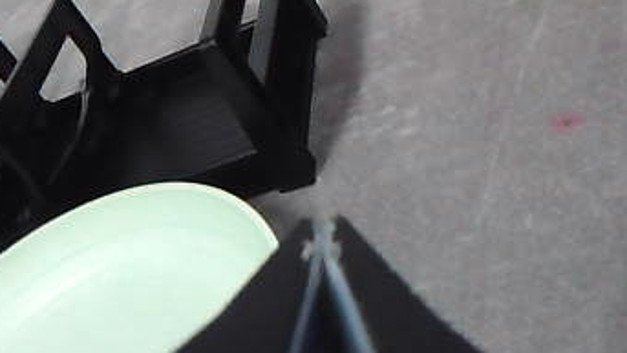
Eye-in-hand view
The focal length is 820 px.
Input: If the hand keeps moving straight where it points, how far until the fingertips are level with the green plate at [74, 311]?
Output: 16.7 centimeters
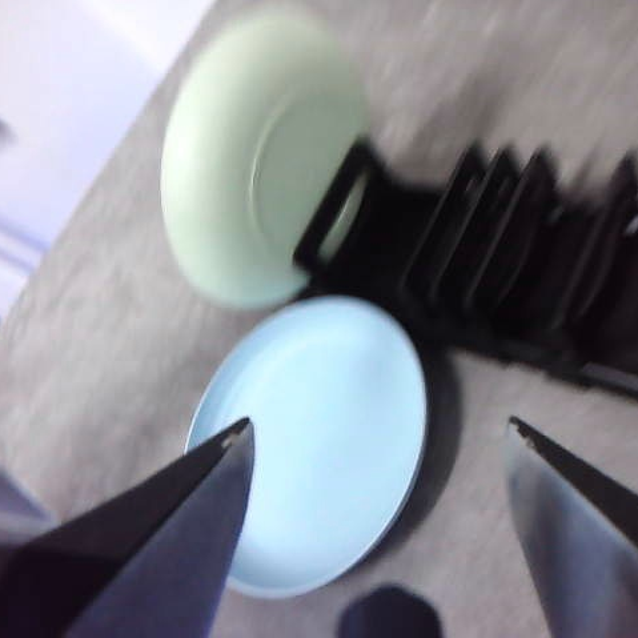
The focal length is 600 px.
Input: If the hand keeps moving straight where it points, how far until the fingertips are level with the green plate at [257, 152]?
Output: 24.1 centimeters
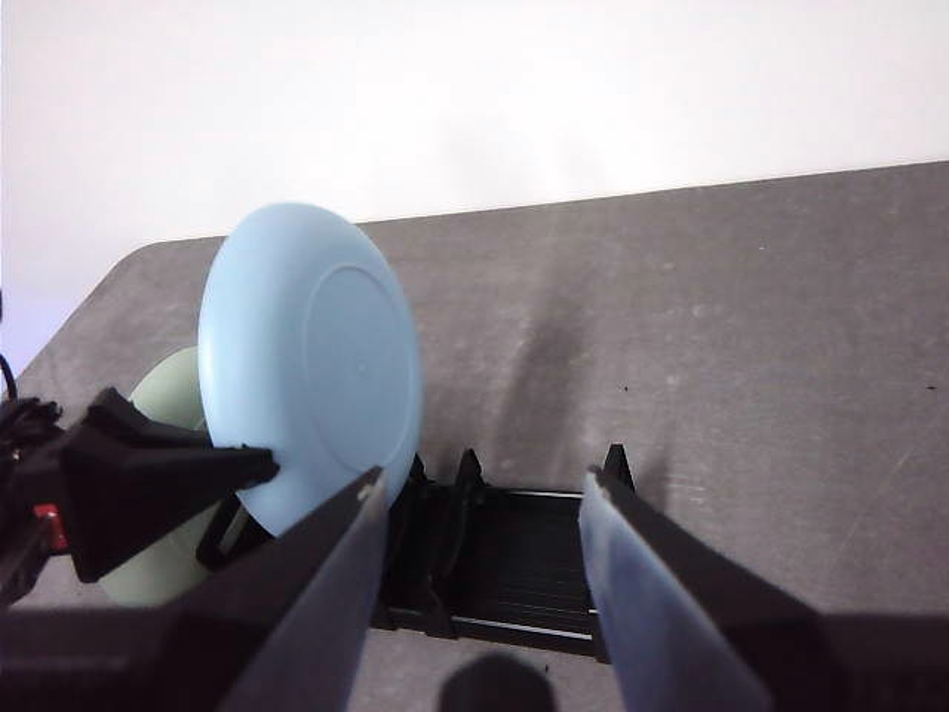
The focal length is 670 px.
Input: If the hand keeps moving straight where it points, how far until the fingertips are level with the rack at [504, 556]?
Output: 29.7 centimeters
